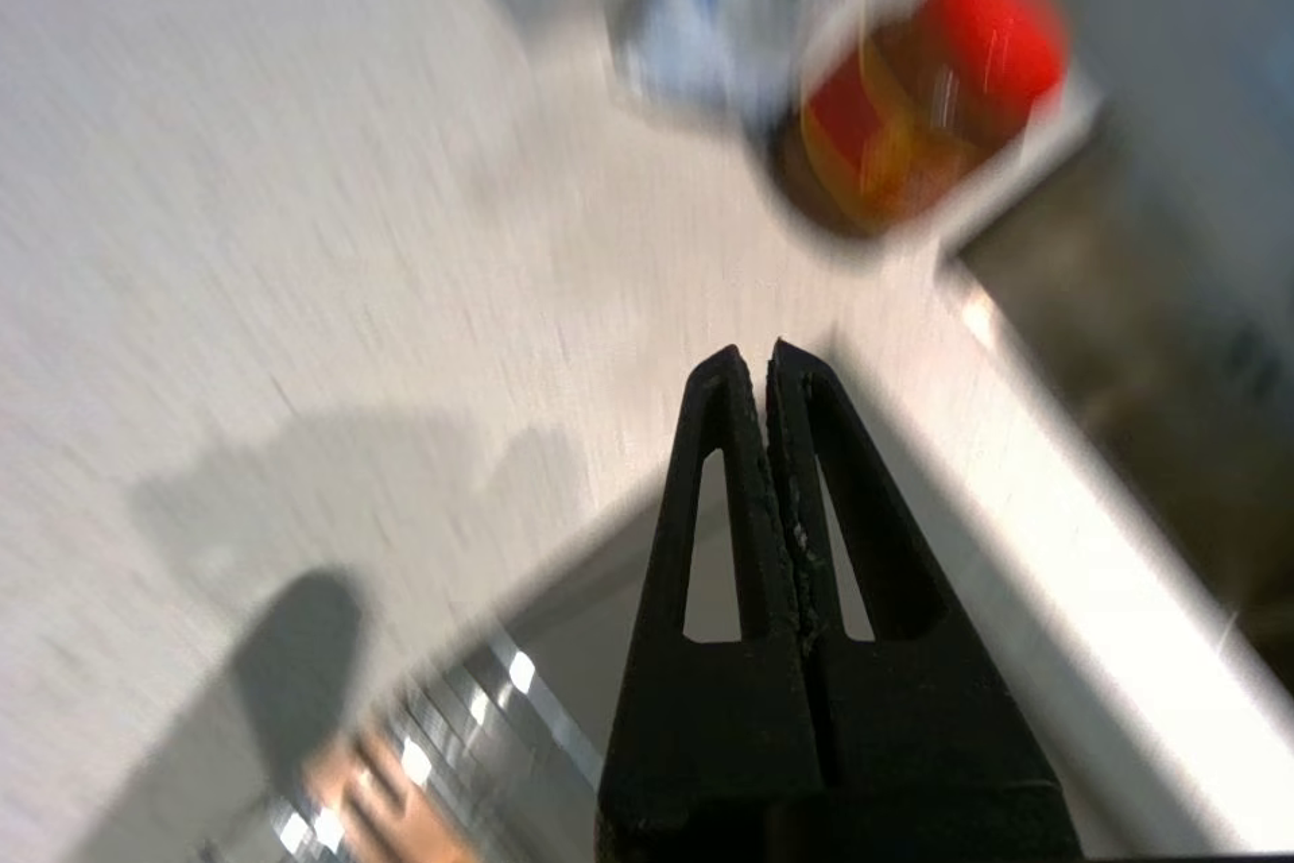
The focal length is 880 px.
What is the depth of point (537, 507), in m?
0.270
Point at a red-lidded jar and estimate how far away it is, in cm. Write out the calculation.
Location: (901, 122)
Opposite edges: (863, 37), (983, 164)
Size in pixels = √((983 - 863)² + (164 - 37)²) = 175 px
Actual size ≈ 7.1 cm
Distance = focal length × actual size / size in pixels = 880 × 7.1 / 175 = 35.7 cm
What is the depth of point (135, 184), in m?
0.250
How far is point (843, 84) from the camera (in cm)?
36.2
